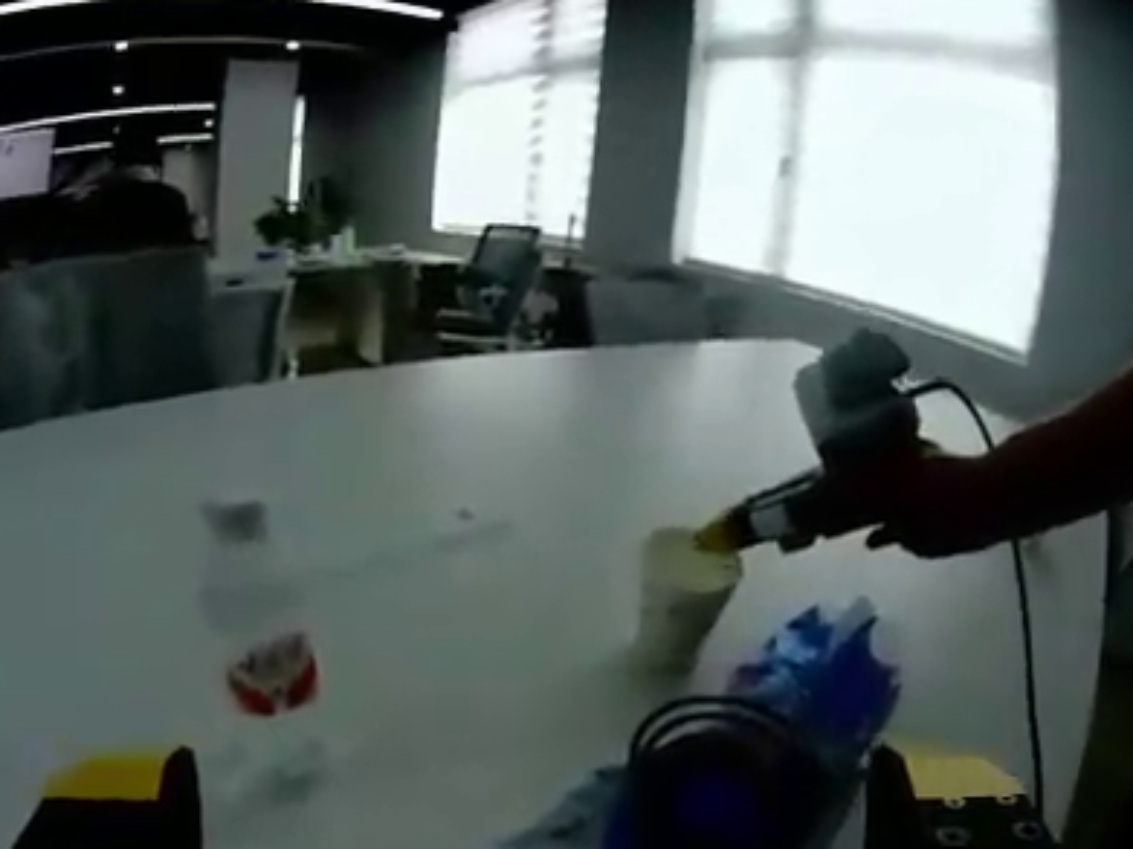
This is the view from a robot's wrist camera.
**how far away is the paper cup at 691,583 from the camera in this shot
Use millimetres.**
approximately 406 millimetres

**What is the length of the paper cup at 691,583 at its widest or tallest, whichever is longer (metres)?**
approximately 0.090 metres

